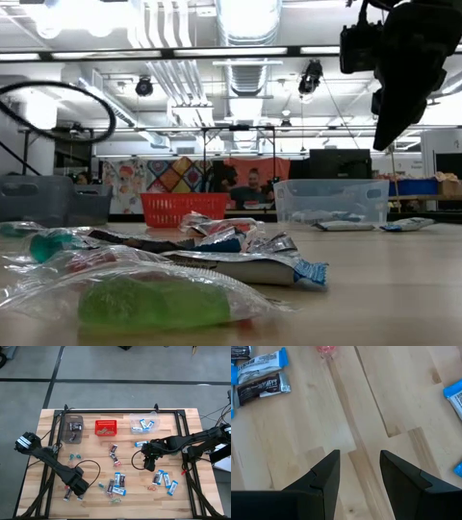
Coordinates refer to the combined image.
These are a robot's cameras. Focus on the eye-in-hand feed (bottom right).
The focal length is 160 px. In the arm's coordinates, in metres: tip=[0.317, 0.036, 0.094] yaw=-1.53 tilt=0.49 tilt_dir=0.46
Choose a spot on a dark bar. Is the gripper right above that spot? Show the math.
Dark bar: pixel (261, 389)
Where the gripper would land: (374, 452)
Offset right in the image ≈ -0.155 m
Offset up in the image ≈ 0.086 m
Image right, in the arm's axes = (cos(yaw), sin(yaw)) = (cos(-1.53), sin(-1.53)) = (0.041, -0.999)
Image up, in the arm's axes = (-sin(yaw), cos(yaw)) = (0.999, 0.041)
Move = offset right × image right + offset up × image up = -0.155 × (0.041, -0.999) + 0.086 × (0.999, 0.041) = (0.080, 0.158) m
Target = tip + move = (0.317, 0.036) + (0.080, 0.158) = (0.397, 0.194) m
Distance to move = √(0.080² + 0.158²) = 0.177 m
Lined up (within 0.02 m)? 0.177 ≥ 0.02, so no
